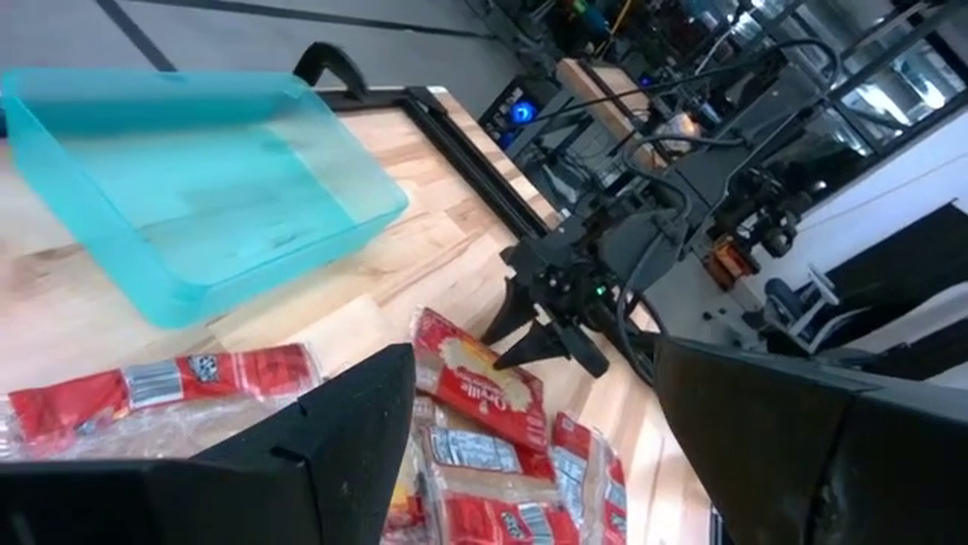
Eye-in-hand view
Is the teal basket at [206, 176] less than 10 in from where the fingers end? Yes or no? -> No.
